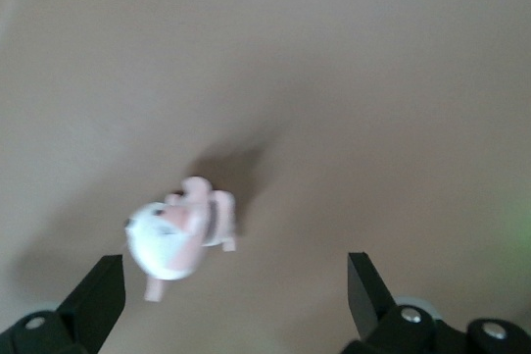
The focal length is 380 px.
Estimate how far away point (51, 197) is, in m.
0.690
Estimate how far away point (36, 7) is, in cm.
57.9
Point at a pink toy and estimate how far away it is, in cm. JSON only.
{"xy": [170, 234], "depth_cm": 51.8}
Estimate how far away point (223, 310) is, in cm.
74.8
